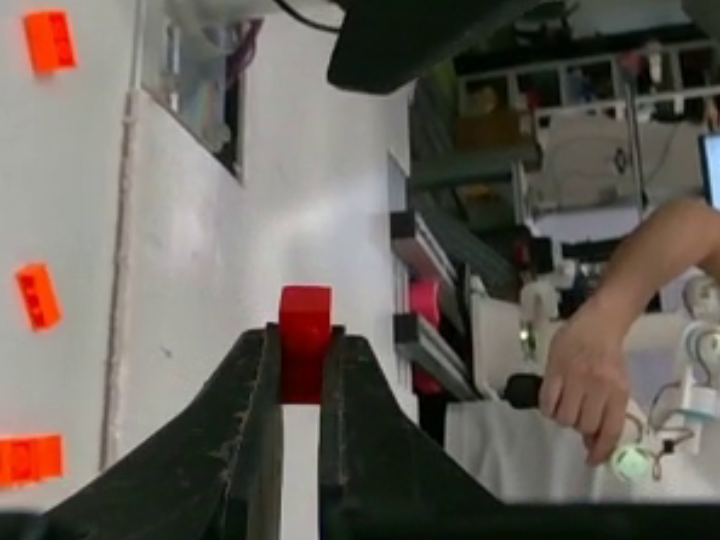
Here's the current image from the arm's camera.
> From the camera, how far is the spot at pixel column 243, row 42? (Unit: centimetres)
around 56.5 cm
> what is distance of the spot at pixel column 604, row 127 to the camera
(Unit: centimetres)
around 388.1 cm
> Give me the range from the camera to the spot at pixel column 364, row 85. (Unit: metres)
around 0.169 m
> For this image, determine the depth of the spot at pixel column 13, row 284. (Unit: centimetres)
around 35.2 cm
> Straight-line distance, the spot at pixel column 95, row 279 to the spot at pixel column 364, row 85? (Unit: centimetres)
around 26.8 cm
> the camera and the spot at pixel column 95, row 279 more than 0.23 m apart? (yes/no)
yes
